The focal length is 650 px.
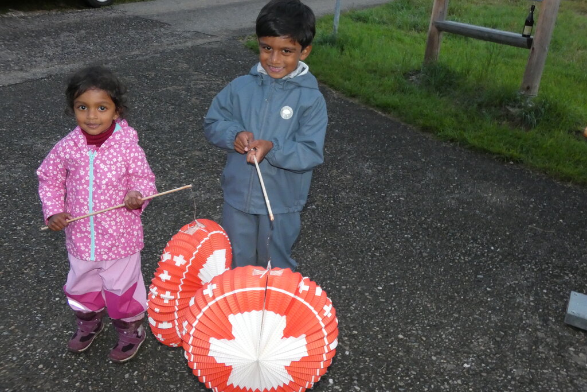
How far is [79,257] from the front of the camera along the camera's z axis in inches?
106

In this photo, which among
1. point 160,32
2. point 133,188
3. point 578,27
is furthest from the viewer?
point 578,27

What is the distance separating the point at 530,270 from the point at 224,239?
2061 mm

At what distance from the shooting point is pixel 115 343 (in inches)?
120

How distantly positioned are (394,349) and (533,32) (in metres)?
6.70

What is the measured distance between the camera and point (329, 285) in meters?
3.65

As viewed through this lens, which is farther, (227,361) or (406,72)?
(406,72)

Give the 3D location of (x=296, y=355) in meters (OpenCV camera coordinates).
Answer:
(0.01, 0.55, 2.22)

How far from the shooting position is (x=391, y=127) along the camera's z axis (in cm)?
587

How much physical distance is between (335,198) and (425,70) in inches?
112

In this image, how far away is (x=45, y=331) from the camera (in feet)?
10.3

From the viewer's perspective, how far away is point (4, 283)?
346 centimetres

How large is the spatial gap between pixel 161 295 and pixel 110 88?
864mm

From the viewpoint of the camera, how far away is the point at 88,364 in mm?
2926

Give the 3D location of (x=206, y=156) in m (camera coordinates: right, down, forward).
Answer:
(-0.68, -0.31, 5.04)

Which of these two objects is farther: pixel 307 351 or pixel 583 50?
pixel 583 50

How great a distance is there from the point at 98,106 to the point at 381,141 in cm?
338

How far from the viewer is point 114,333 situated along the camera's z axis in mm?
3115

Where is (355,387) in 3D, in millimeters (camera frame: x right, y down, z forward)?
(280, 862, 2912)

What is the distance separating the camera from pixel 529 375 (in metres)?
3.04

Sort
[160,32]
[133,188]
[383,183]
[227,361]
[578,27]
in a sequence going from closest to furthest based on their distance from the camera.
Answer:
1. [227,361]
2. [133,188]
3. [383,183]
4. [160,32]
5. [578,27]

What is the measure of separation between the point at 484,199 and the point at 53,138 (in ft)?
11.1

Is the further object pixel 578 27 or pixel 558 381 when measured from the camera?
pixel 578 27
